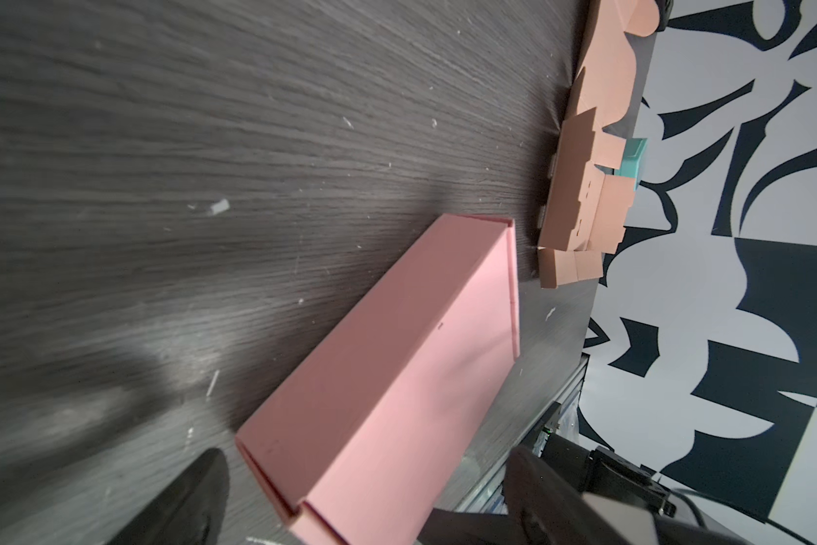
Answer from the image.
Q1. Looking at the pink box, how wide is it, in centimetres?
A1. approximately 15.1cm

Q2. Give the depth of the pink box relative to the camera. [centimetres]
A2. approximately 11.9cm

